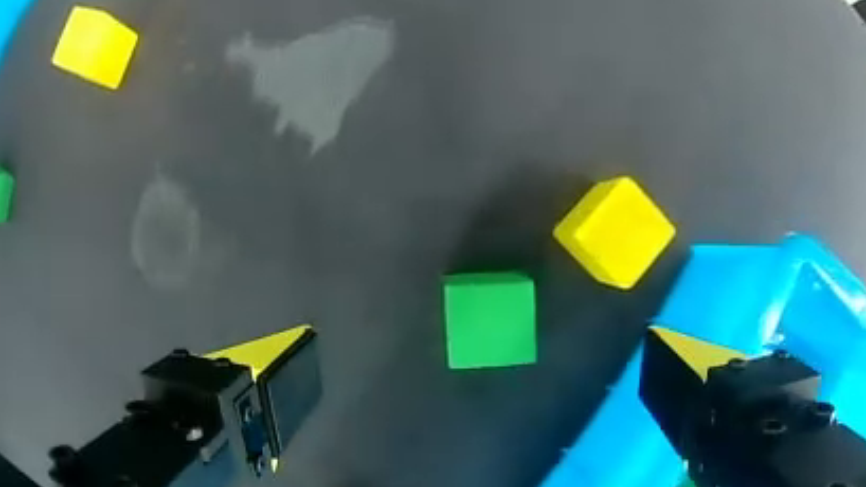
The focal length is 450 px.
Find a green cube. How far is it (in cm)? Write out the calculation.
Location: (488, 322)
Edge pixels: (443, 323), (534, 318)
Size in pixels = sqrt((534 - 443)^2 + (323 - 318)^2) = 91 px
Real size: about 2.9 cm
Distance from the camera = focal length * real size / size in pixels = 450 * 2.9 / 91 = 14.3 cm
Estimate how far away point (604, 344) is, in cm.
17.3
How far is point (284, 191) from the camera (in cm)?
16.4
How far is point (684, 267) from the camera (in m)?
0.18
